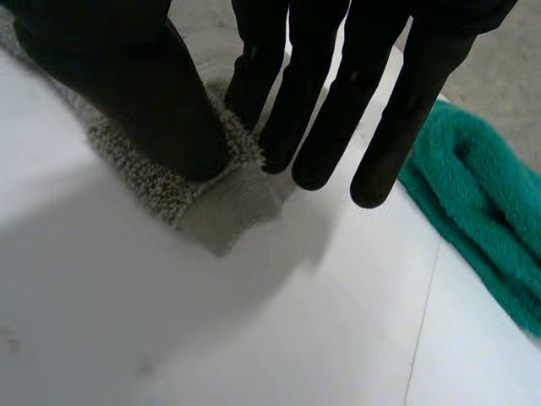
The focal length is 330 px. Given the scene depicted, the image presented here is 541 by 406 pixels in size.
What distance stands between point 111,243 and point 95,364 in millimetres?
37

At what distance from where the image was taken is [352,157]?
9.45 inches

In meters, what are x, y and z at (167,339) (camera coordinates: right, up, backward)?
(-0.031, -0.043, -0.103)

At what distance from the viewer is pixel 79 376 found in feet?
0.284

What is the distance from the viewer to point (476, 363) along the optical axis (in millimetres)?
186

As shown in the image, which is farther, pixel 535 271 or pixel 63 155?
pixel 535 271

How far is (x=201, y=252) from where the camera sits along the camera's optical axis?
12.7cm

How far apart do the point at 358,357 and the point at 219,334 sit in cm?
6.6

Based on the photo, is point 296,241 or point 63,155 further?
point 296,241

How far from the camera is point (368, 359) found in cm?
14.3

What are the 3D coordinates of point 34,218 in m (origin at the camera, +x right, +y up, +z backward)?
(-0.072, -0.006, -0.102)

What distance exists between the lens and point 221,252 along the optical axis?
0.432 feet

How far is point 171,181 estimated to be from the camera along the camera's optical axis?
127 millimetres

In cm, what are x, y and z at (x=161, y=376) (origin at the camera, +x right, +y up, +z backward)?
(-3.1, -5.2, -9.7)

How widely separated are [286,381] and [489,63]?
60.7 cm

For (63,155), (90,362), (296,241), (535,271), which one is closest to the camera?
(90,362)

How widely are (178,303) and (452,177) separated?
19.2 centimetres

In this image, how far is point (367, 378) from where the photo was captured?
0.138 metres

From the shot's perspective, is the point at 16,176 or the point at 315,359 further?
the point at 315,359

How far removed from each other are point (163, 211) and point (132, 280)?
29mm

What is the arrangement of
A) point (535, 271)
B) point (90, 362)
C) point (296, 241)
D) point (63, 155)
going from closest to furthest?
point (90, 362), point (63, 155), point (296, 241), point (535, 271)

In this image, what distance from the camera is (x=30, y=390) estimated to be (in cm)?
8.0

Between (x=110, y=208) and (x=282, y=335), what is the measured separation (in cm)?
7.9
